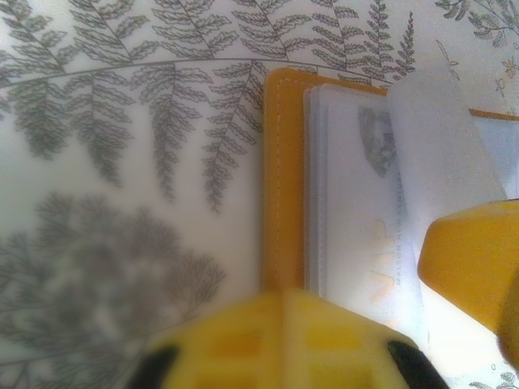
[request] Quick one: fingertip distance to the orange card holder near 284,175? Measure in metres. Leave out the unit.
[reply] 0.037
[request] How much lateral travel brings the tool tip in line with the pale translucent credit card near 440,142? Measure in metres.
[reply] right by 0.051
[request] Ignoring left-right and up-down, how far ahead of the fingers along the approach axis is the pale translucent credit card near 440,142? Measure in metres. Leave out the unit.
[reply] 0.033
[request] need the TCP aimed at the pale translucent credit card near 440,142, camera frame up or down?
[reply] up
